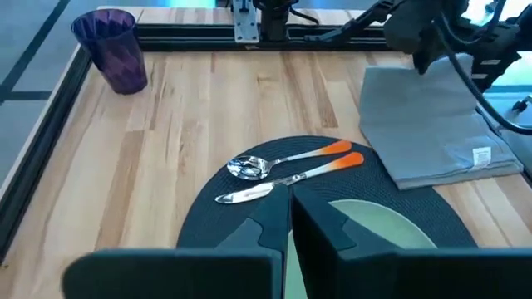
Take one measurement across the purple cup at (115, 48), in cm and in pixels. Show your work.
Physical size ≈ 7.7 cm
Endpoints: (94, 63), (137, 35)
Size in the image = √((137 - 94)² + (63 - 35)²) = 51 px
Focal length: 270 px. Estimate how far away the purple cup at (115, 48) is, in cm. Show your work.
Depth = focal length · physical size / size in the image = 270 · 7.7 / 51 = 40.8 cm
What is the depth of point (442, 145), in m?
0.453
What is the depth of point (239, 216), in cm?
34.8
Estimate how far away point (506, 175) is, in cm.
42.7
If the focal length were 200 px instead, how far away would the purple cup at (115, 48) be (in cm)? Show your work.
Depth = focal length · physical size / size in the image = 200 · 7.7 / 51 = 30.2 cm
